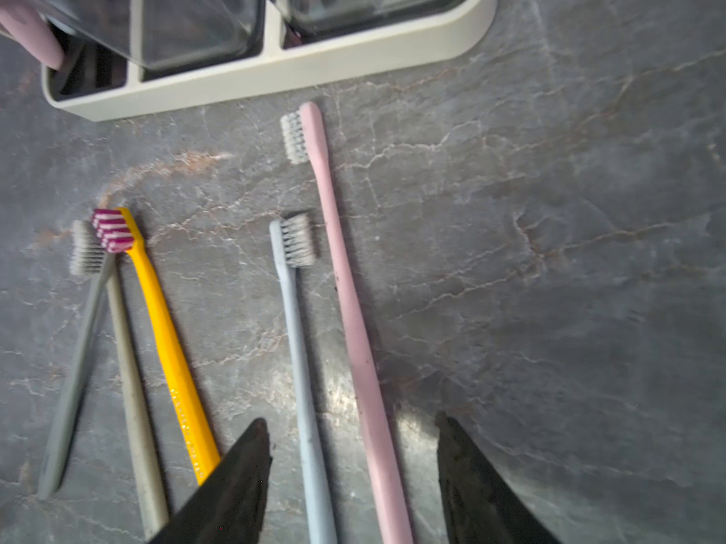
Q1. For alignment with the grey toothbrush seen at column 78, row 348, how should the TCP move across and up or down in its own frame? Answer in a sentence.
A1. Move the gripper 16.4cm left and 3.6cm down.

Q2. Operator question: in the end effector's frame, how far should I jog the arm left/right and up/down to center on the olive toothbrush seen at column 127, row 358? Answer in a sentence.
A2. It's 12.7cm left and 3.3cm down.

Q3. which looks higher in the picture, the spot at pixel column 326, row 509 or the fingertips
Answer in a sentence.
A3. In the picture, the fingertips appear higher than the spot at pixel column 326, row 509.

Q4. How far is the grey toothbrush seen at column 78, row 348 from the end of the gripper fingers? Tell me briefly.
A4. 18.5cm away.

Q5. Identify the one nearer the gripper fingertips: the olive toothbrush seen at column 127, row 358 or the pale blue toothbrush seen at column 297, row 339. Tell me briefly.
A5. closer: the pale blue toothbrush

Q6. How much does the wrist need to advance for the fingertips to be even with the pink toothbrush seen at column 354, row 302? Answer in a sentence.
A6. It's 3.9cm.

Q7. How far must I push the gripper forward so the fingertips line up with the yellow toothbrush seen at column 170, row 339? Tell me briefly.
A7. Roughly 6.2cm ahead of the tips.

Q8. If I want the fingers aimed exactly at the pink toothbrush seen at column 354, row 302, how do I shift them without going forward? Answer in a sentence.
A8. That's 0.0cm right and 2.2cm up.

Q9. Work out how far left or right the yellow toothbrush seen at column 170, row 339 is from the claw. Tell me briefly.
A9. Looks like 9.5cm left.

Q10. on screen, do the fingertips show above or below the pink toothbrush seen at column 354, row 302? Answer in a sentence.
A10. In the photo, the fingertips are below the pink toothbrush seen at column 354, row 302.

